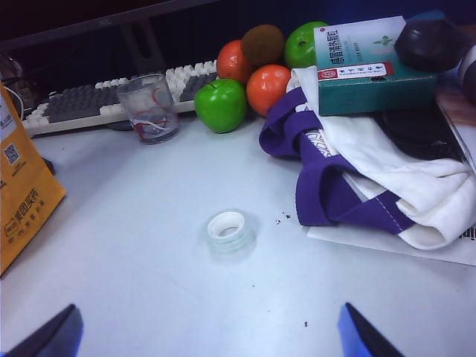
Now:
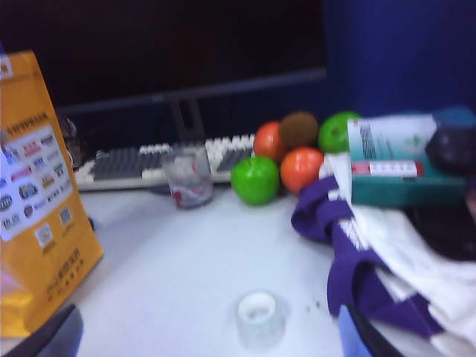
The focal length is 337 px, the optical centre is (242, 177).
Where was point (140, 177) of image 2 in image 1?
[98, 114]
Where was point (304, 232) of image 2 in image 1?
[273, 150]
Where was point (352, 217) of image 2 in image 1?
[320, 126]
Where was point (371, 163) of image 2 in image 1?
[339, 68]
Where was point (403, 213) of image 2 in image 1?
[372, 119]
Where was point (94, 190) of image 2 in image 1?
[50, 132]
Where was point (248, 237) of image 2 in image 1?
[217, 163]
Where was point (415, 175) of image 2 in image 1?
[384, 74]
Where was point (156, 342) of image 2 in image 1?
[126, 269]
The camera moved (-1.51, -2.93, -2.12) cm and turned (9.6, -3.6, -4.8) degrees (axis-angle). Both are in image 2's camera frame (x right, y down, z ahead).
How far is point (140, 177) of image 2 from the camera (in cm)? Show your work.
Match in image 1: (98, 114)
Lens distortion: small
With the camera's turn undone = (98, 114) rotated by (-9.6, 3.6, 4.8) degrees = (128, 162)
Shift in y = 162 - 177 = -15 px
Pixels from centre = 162 - 177 = -15 px
Depth = (focal length * move down - pixels from centre * move ahead) / shift = (337 * (-2.93) - (-15) * (-2.12)) / (-15) = (-987.41 - 31.8) / (-15) = -1019.21 / (-15) = 67.9 cm
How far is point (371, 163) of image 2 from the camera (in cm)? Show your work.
Match in image 1: (339, 68)
Lens distortion: small
With the camera's turn undone = (339, 68) rotated by (-9.6, 3.6, 4.8) degrees = (365, 135)
Shift in y = 135 - 163 = -28 px
Pixels from centre = 135 - 177 = -42 px
Depth = (focal length * move down - pixels from centre * move ahead) / shift = (337 * (-2.93) - (-42) * (-2.12)) / (-28) = (-987.41 - 89.04) / (-28) = -1076.45 / (-28) = 38.4 cm
